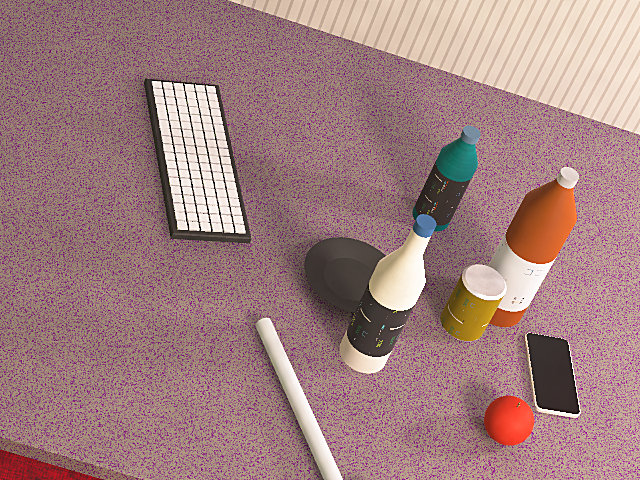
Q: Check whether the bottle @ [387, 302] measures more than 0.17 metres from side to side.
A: No.
